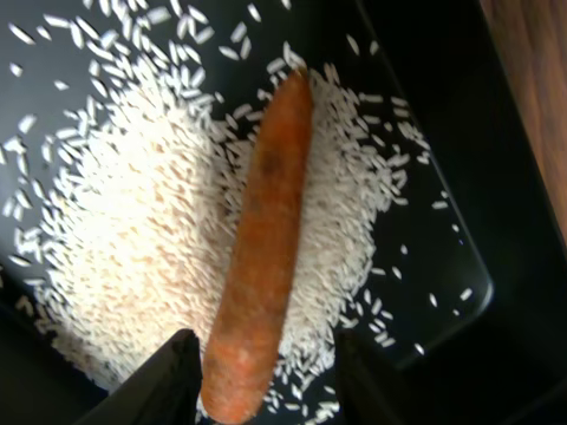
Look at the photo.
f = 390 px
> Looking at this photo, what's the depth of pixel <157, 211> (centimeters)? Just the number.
13.4
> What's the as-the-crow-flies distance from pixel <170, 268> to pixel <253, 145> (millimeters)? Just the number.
55
